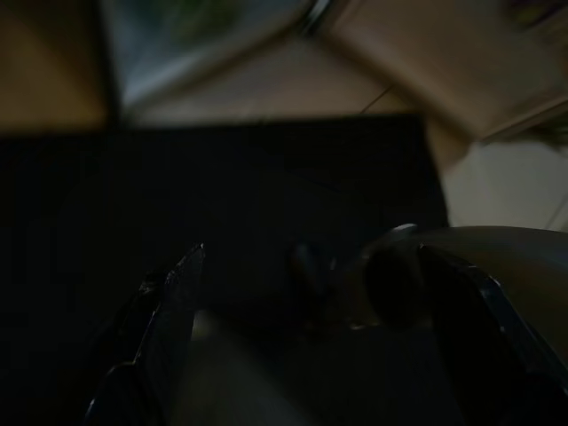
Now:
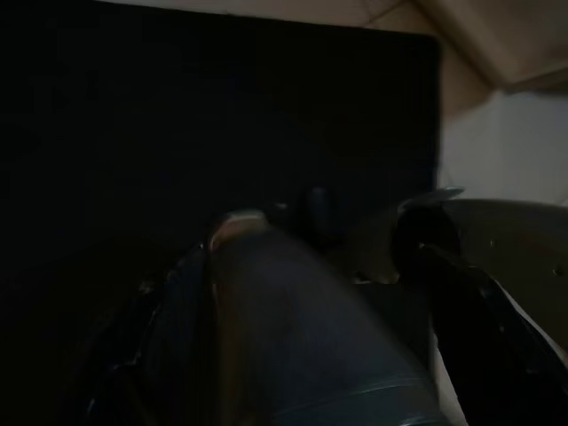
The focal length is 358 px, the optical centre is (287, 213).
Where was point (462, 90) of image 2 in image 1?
[448, 148]
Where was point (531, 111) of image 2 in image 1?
[502, 155]
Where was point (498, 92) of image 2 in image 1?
[474, 146]
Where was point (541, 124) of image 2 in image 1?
[514, 163]
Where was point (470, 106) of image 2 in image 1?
[458, 159]
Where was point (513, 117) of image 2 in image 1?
[491, 161]
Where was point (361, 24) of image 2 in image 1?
[361, 113]
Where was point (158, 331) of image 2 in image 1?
on the gripper
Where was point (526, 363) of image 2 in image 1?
on the gripper
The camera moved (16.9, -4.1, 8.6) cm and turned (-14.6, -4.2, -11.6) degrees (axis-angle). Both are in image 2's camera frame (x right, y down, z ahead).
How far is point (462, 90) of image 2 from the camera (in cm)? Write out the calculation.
In image 1: (448, 148)
Lens distortion: small
Without the rotation = (448, 148) rotated by (14.6, 4.2, 11.6) degrees = (515, 85)
Parallax in x = 515 - 462 = 53 px
Pixels from centre = 515 - 287 = 228 px
Depth = (focal length * move right - pixels from centre * move ahead) / parallax = (358 * 16.9 - 228 * 8.6) / 53 = (6050.2 - 1960.8) / 53 = 4089.4 / 53 = 77.2 cm
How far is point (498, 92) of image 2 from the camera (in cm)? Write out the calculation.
In image 1: (474, 146)
Lens distortion: small
Without the rotation = (474, 146) rotated by (14.6, 4.2, 11.6) degrees = (545, 88)
Parallax in x = 545 - 498 = 47 px
Pixels from centre = 545 - 287 = 258 px
Depth = (focal length * move right - pixels from centre * move ahead) / parallax = (358 * 16.9 - 258 * 8.6) / 47 = (6050.2 - 2218.8) / 47 = 3831.4 / 47 = 81.5 cm
